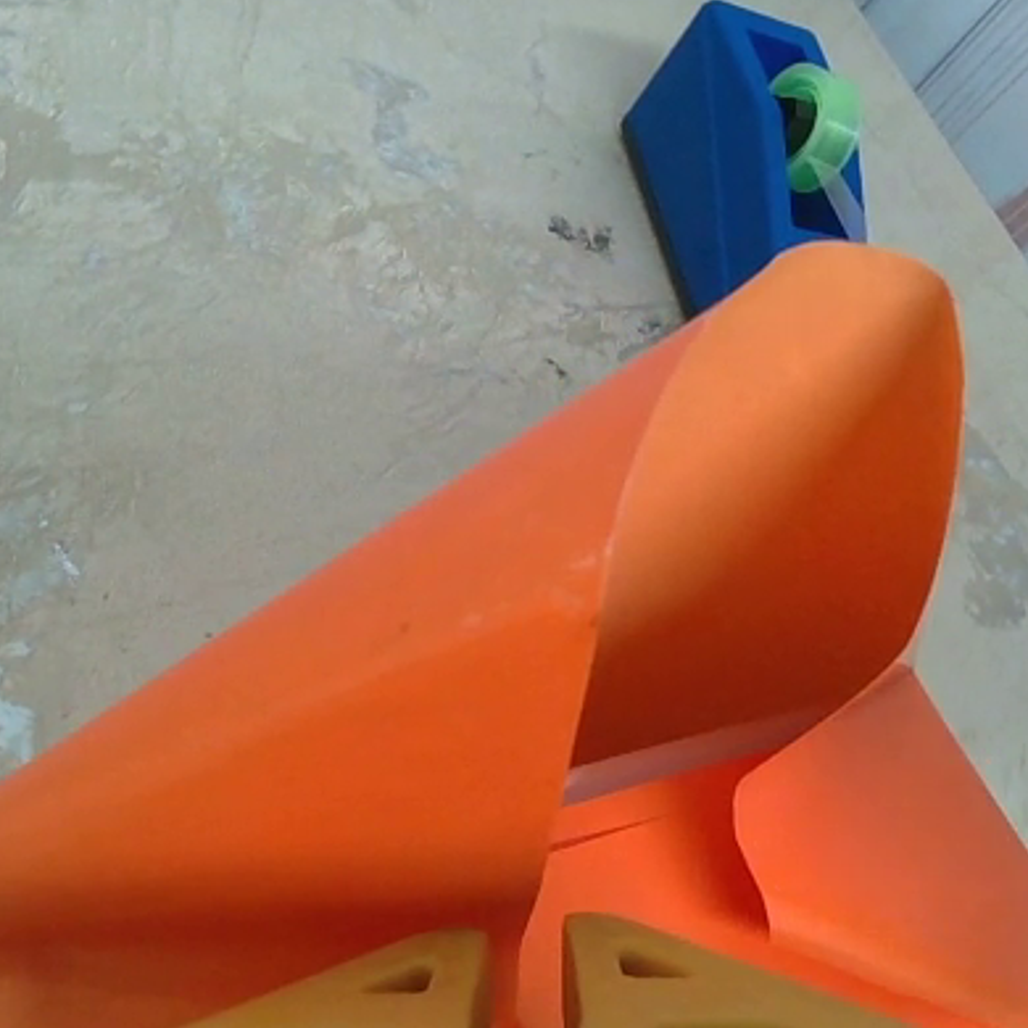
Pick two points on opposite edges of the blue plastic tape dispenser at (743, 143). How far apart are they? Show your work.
Physical size ≈ 9.1 cm
Edges: (639, 180), (858, 103)
Size in pixels = √((858 - 639)² + (180 - 103)²) = 232 px
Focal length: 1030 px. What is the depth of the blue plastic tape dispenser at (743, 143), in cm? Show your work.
Depth = focal length · physical size / size in pixels = 1030 · 9.1 / 232 = 40.4 cm
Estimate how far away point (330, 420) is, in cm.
31.1
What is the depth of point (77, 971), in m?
0.087
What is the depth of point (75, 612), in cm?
25.2
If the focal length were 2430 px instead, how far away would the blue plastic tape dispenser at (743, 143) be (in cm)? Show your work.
Depth = focal length · physical size / size in pixels = 2430 · 9.1 / 232 = 95.3 cm
